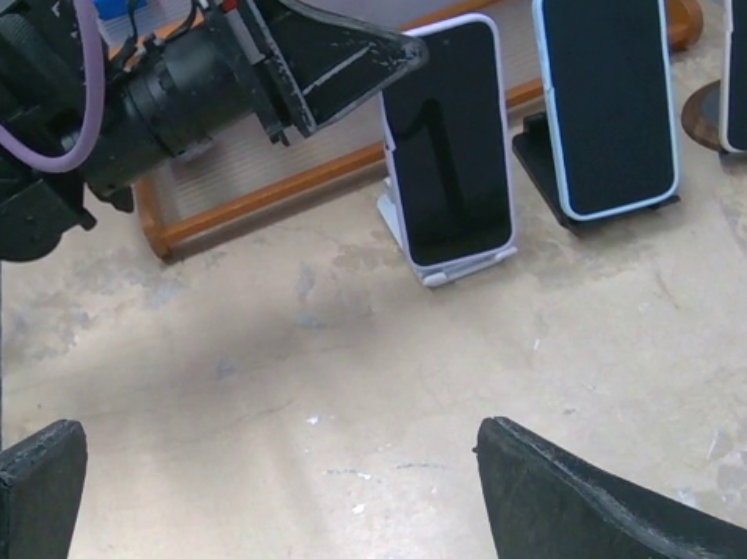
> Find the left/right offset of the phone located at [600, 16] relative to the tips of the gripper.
right 192 mm
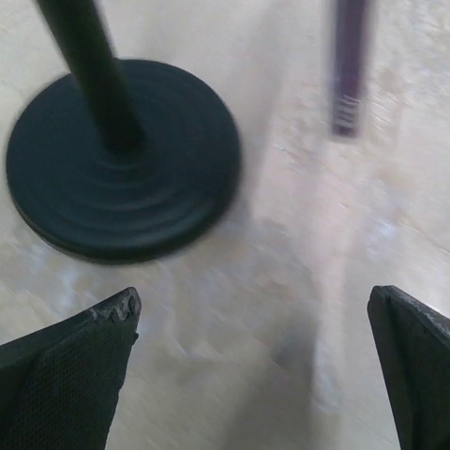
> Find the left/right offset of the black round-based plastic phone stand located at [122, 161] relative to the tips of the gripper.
left 71 mm
